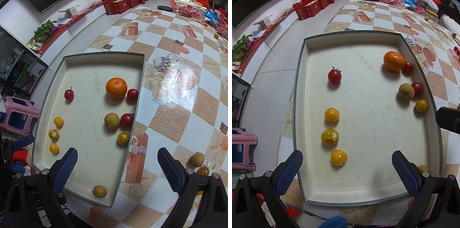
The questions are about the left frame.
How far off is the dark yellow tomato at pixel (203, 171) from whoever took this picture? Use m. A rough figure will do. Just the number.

0.13

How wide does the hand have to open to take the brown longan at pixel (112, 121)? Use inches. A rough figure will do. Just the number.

1

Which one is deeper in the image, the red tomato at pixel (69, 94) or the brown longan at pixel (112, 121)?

red tomato

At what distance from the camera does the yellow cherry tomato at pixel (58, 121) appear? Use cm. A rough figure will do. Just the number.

20

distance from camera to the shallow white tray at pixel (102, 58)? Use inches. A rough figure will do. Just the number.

9

